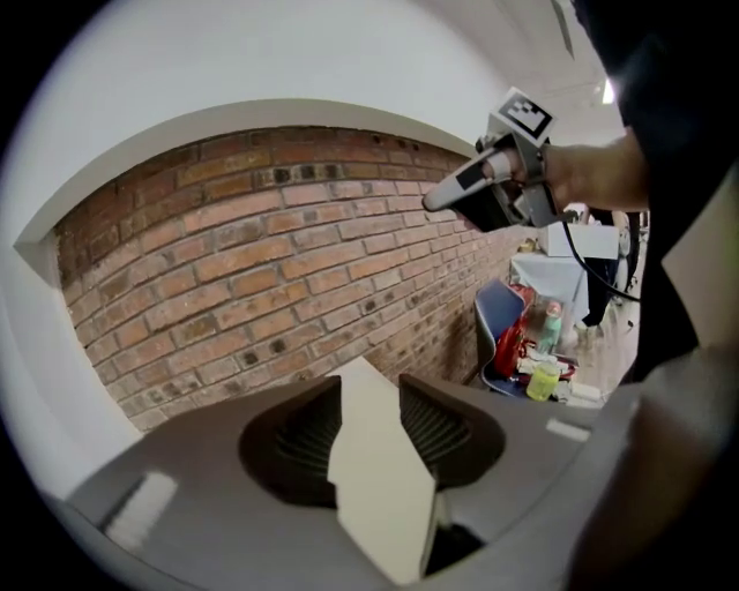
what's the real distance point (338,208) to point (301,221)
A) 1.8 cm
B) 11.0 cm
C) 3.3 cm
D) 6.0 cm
B
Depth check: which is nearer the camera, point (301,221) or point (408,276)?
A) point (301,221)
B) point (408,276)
A
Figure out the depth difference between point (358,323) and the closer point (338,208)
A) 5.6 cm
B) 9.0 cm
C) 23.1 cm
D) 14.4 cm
B
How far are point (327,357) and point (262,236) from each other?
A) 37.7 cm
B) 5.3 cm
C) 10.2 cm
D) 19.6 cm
A
